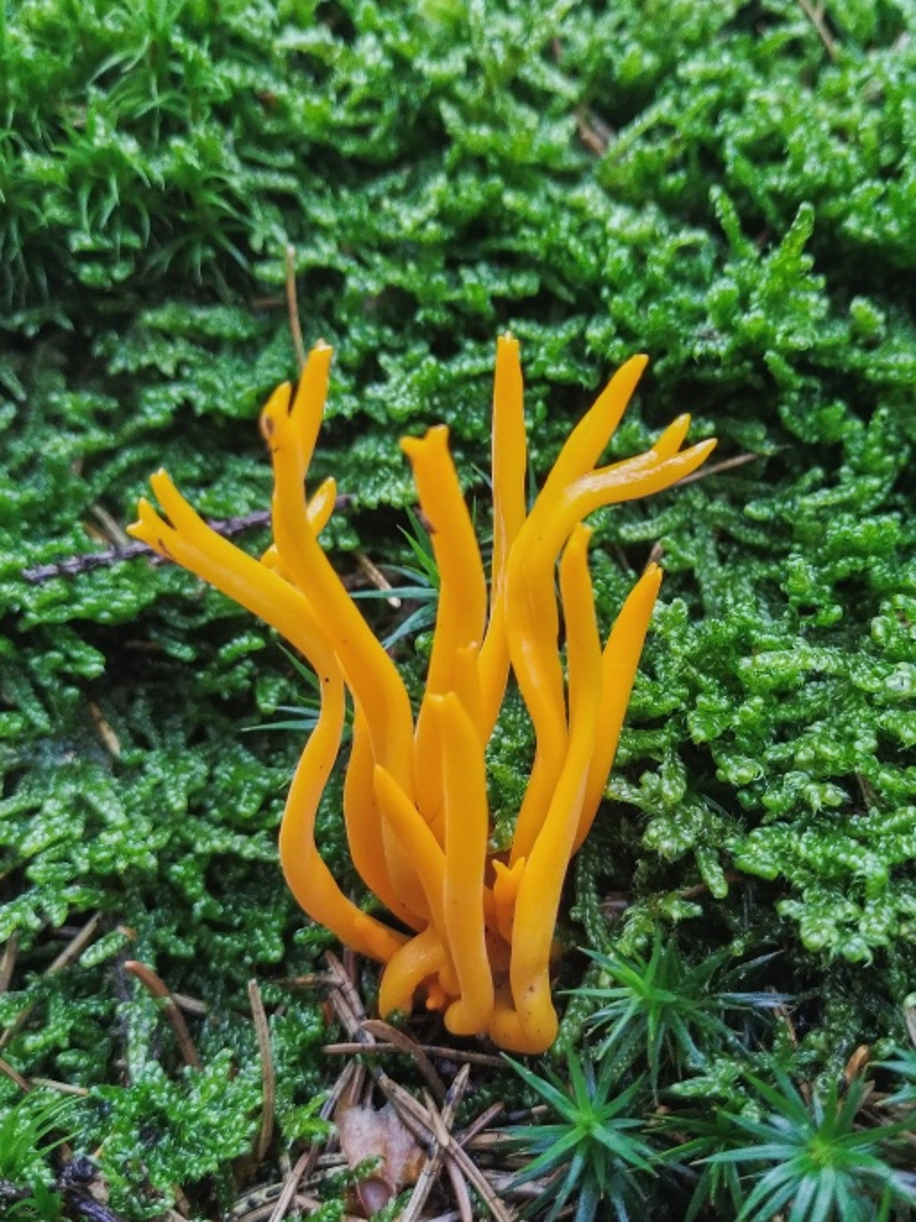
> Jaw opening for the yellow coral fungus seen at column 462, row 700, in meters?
approx. 0.057 meters
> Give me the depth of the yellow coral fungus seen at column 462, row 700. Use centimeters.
approx. 12.1 centimeters
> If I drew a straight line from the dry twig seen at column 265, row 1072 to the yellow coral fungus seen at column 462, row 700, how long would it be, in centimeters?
approx. 4.5 centimeters
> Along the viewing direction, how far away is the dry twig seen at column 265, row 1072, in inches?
approx. 5.6 inches
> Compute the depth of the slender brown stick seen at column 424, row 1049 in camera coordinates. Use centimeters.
approx. 14.4 centimeters
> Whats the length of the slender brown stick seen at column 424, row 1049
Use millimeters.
approx. 17 millimeters
